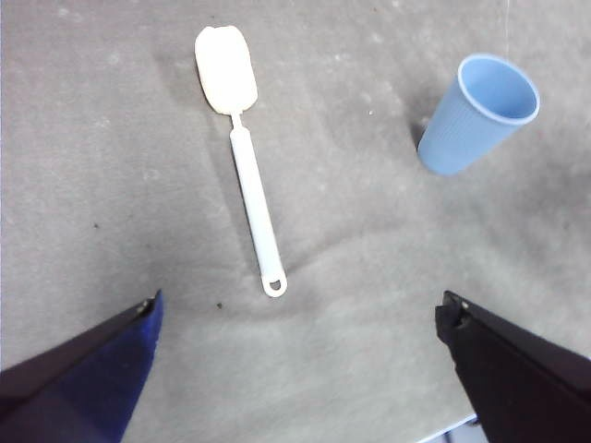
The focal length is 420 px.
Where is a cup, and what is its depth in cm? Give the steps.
Pixel: (491, 99)
Endpoints: (451, 85), (494, 145)
Apparent span = √((494 - 451)² + (145 - 85)²) = 74 px
True span ≈ 7.2 cm
Distance from the camera = focal length × true span / apparent span = 420 × 7.2 / 74 = 40.9 cm
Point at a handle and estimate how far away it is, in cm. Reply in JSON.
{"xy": [273, 279], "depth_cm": 36.0}
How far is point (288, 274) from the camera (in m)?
0.373
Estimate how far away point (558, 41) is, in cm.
64.9
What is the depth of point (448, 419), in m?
0.346
